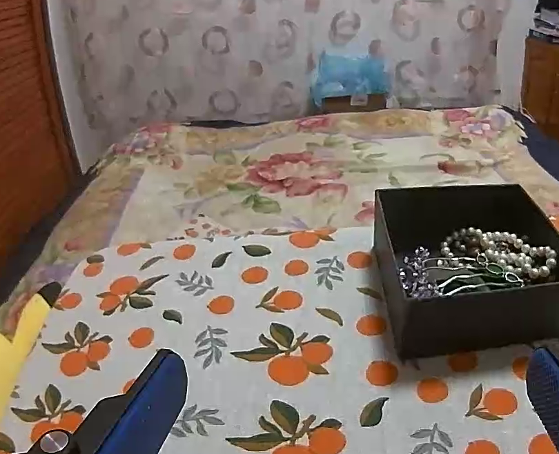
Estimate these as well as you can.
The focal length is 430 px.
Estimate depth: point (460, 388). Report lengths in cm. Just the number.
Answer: 23.3
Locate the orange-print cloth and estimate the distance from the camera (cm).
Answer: (303, 452), 21.5 centimeters
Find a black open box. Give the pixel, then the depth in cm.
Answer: (486, 314), 23.2 centimeters
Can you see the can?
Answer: No.
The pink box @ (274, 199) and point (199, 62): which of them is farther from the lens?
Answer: Not in view.
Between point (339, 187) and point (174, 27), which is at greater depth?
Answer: point (174, 27)
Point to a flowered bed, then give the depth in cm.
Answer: (331, 170), 114.5 centimeters
